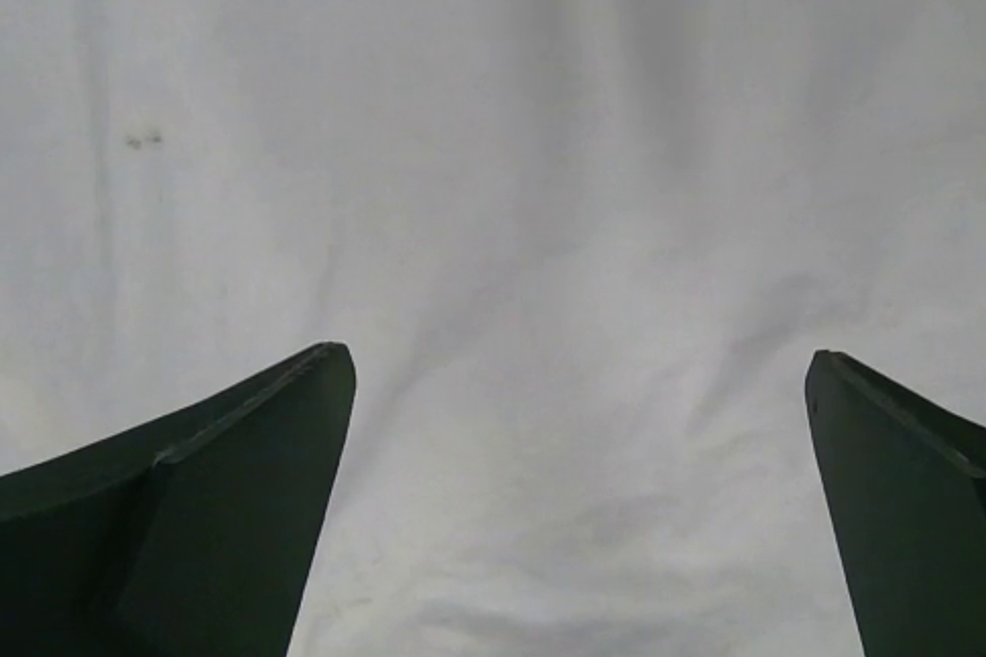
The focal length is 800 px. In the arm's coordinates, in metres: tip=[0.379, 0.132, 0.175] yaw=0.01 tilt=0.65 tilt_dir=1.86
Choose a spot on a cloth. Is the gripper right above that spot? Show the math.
Cloth: at (592, 100)
Going straight down, the gripper lands at: (668, 214)
Gap right in the image ≈ -0.029 m
Gap up in the image ≈ 0.041 m
Image right, in the arm's axes = (cos(yaw), sin(yaw)) = (cos(0.01), sin(0.01)) = (1.000, 0.010)
Image up, in the arm's axes = (-sin(yaw), cos(yaw)) = (-0.010, 1.000)
Move = gap right · image right + gap up · image up = -0.029 · (1.000, 0.010) + 0.041 · (-0.010, 1.000) = (-0.029, 0.041) m
Goal = tip + move = (0.379, 0.132) + (-0.029, 0.041) = (0.350, 0.173) m
Length of the move = √((-0.029)² + 0.041²) = 0.050 m
Lined up (within 0.02 m)? 0.050 ≥ 0.02, so no
